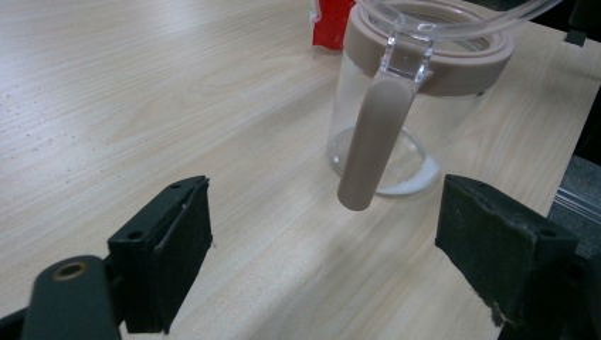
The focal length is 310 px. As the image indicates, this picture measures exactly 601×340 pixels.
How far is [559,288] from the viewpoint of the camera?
64 millimetres

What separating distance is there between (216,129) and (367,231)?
127 millimetres

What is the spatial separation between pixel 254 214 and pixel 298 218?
0.025 meters

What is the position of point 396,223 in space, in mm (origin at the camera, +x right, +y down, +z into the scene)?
(56, 31, 179)

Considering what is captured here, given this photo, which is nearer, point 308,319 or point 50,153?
point 308,319

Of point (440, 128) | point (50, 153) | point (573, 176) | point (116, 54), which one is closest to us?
point (440, 128)

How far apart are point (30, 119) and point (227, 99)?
13.6 centimetres

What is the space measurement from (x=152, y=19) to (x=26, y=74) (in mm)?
140

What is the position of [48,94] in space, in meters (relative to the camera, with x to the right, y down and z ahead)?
(-0.194, -0.059, 0.235)

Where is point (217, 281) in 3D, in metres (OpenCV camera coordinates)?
(-0.040, 0.054, 0.148)

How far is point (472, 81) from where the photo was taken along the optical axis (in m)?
0.130

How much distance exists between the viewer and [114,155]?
0.650ft

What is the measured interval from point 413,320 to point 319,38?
0.253 metres

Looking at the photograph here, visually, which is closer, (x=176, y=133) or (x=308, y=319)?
(x=308, y=319)

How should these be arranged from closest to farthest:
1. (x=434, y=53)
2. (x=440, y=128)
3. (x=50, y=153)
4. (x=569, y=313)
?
(x=569, y=313) → (x=434, y=53) → (x=440, y=128) → (x=50, y=153)

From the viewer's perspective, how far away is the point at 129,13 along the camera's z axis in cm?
34.3

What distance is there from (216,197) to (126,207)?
4.9 cm

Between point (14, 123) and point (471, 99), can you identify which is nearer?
point (471, 99)

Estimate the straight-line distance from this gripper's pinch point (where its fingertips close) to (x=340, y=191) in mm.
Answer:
41

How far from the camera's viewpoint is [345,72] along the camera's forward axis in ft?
0.534

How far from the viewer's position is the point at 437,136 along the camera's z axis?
0.162 metres

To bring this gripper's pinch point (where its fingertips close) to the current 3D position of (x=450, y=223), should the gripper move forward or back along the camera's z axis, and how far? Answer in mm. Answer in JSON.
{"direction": "back", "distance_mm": 22}

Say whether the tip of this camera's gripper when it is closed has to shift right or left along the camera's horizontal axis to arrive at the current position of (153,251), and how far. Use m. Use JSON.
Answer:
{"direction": "left", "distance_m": 0.041}

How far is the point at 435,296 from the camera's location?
0.151m

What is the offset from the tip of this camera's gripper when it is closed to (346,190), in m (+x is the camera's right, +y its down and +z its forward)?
(0.013, 0.002, 0.035)

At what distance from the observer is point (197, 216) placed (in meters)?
0.088

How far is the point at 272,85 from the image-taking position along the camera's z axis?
26.7 cm
